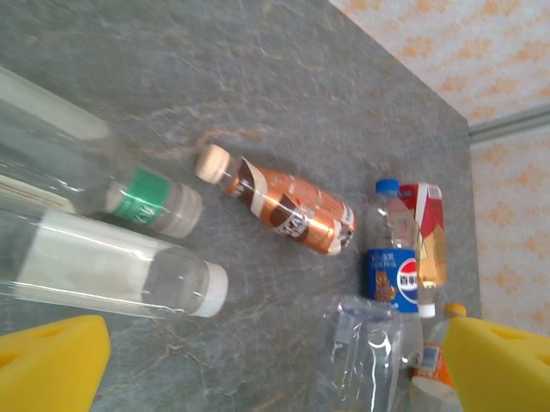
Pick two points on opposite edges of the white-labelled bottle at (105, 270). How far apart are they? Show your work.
Physical size ~ 4.9 cm
Endpoints: (95, 309), (118, 227)
Apparent size = sqrt((118 - 95)**2 + (309 - 227)**2) = 85 px
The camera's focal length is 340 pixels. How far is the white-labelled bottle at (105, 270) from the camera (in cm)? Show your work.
Depth = focal length * physical size / apparent size = 340 * 4.9 / 85 = 19.6 cm
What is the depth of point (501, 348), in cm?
7.4
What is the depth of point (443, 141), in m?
0.669
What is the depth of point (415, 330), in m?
0.401
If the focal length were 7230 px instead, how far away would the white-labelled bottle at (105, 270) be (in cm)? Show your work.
Depth = focal length * physical size / apparent size = 7230 * 4.9 / 85 = 416.8 cm
